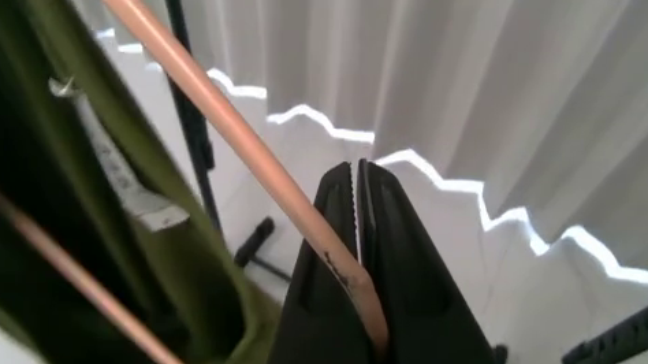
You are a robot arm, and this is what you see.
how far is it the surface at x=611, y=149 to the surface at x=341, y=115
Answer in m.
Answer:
0.78 m
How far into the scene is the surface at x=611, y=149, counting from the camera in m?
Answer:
1.06 m
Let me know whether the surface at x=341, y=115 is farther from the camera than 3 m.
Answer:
nope
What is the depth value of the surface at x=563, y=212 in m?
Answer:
1.24 m
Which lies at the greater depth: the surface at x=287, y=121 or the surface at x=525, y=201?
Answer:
the surface at x=287, y=121
